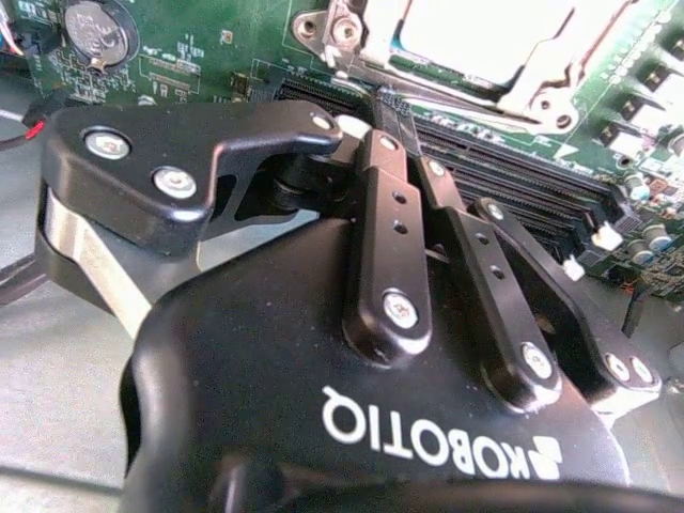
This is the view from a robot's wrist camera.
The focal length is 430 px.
If I drew a straight line from the point at pixel <540, 96> to the point at <196, 166>, how long would it be? Tell me briefly.
Answer:
12 cm or so.
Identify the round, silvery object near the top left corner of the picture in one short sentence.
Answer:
It is a coin cell battery.
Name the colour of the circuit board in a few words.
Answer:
Mostly green
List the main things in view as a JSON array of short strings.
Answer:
["robot gripper", "circuit board", "coin cell battery", "processor socket", "memory slots", "grey surface"]
